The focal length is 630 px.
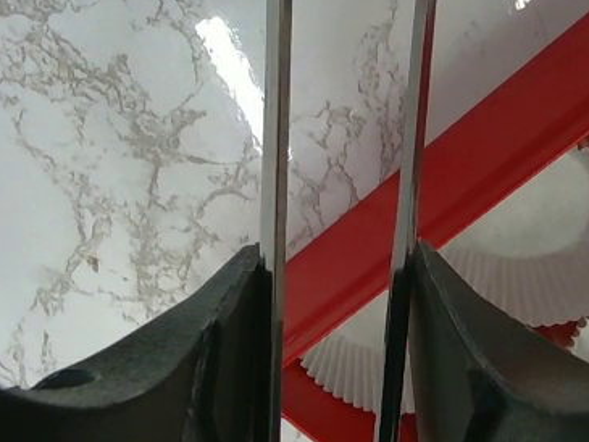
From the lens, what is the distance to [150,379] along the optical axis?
0.075 meters

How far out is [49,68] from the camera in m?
0.237

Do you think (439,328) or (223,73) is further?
(223,73)

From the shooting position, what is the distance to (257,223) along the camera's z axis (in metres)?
0.261

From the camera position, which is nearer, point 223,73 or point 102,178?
point 223,73

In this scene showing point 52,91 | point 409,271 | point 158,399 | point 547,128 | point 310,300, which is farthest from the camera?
point 52,91

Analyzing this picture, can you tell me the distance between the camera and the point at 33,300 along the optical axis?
0.941 ft

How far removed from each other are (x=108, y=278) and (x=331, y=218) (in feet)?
0.327

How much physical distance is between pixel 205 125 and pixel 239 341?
0.152 m

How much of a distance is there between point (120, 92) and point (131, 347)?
169 mm

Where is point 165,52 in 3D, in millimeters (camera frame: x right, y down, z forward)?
(-47, -62, 231)

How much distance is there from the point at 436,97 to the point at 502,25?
35mm

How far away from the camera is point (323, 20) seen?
0.727ft

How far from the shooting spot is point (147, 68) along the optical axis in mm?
235

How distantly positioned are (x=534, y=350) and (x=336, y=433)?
0.168 metres

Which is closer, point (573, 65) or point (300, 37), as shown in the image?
point (573, 65)

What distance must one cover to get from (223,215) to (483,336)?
0.180 meters

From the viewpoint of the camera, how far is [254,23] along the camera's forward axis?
224 millimetres

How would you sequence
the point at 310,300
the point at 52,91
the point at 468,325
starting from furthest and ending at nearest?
the point at 52,91 > the point at 310,300 > the point at 468,325

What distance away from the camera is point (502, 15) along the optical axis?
0.215 m

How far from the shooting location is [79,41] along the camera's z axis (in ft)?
0.761

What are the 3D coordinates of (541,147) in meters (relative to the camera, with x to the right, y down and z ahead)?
(0.072, -0.021, 0.178)

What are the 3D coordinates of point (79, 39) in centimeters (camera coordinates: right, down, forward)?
(-7.8, -6.6, 23.2)
